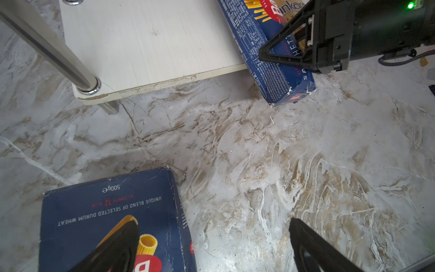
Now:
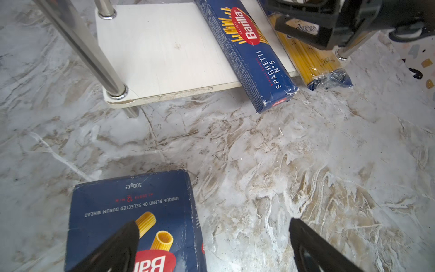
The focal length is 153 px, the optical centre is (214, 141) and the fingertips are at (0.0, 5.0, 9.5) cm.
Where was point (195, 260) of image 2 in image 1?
[182, 262]
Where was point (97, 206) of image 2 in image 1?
[72, 213]
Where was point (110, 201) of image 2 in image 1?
[86, 207]
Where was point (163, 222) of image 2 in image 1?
[145, 225]
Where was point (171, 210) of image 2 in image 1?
[154, 212]
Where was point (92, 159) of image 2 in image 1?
[70, 161]
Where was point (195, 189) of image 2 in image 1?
[183, 186]
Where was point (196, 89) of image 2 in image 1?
[178, 78]
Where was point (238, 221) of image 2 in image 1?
[230, 216]
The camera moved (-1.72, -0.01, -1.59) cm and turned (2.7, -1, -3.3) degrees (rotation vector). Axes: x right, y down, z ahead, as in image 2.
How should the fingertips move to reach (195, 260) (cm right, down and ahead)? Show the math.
In image 1: (182, 262)
Lens distortion: small
Corrected for the turn = (182, 262) rotated by (-2.7, 1, 3.3) degrees = (176, 272)
Disparity in x = 176 - 195 = -19 px
Pixels from centre = 176 - 214 = -38 px
Depth = (focal length · move right - pixels from centre · move ahead) / disparity = (153 · (-1.72) - (-38) · (-1.59)) / (-19) = (-263.16 - 60.42) / (-19) = -323.58 / (-19) = 17.0 cm
Right of the camera ≈ -2.2 cm
Down from the camera ≈ 12.5 cm
From the fingertips = (right, down, depth) - fingertips = (-2.2, 12.5, 17.0) - (0.0, 5.0, 9.5) = (-2.2, 7.5, 7.5) cm
Between the fingers? no
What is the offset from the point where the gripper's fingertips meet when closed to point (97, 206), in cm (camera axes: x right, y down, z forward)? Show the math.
In image 1: (72, 213)
Lens distortion: small
Corrected for the turn = (72, 213) rotated by (-2.7, 1, 3.3) degrees = (70, 212)
Disparity in x = 70 - 97 = -27 px
Pixels from centre = 70 - 214 = -144 px
Depth = (focal length · move right - pixels from centre · move ahead) / disparity = (153 · (-1.72) - (-144) · (-1.59)) / (-27) = (-263.16 - 228.96) / (-27) = -492.12 / (-27) = 18.2 cm
Right of the camera ≈ -14.0 cm
Down from the camera ≈ 7.3 cm
From the fingertips = (right, down, depth) - fingertips = (-14.0, 7.3, 18.2) - (0.0, 5.0, 9.5) = (-14.0, 2.3, 8.7) cm
Between the fingers? no
